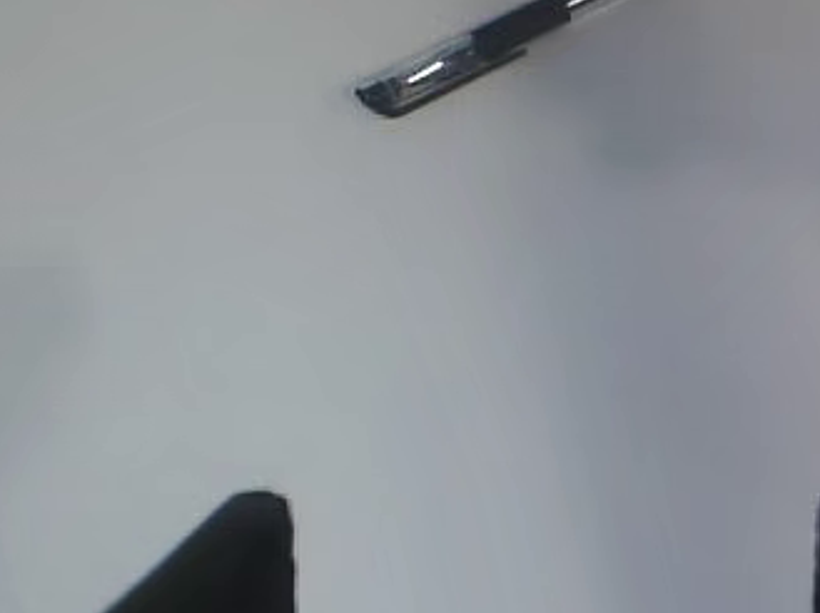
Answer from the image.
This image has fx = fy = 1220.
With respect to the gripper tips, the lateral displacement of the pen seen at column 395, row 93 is 4.5 centimeters to the left.
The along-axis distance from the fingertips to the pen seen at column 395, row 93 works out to 25.5 centimeters.
